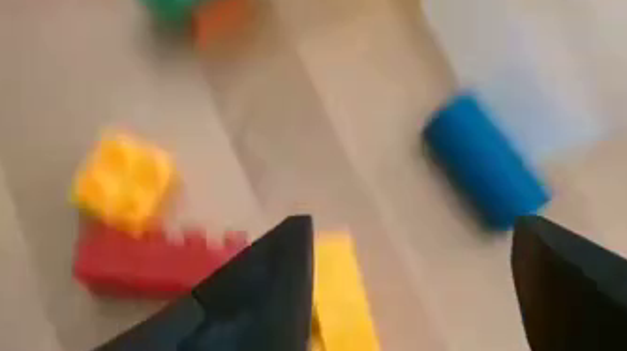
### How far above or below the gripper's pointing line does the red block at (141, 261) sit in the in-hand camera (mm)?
Down: 62 mm.

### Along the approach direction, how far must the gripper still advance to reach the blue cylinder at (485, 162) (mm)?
151 mm.

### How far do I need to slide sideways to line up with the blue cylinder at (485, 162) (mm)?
Right: 45 mm.

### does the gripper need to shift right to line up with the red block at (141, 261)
No.

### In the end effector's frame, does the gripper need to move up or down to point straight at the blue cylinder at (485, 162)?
Down.

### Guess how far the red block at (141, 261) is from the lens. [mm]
224 mm.

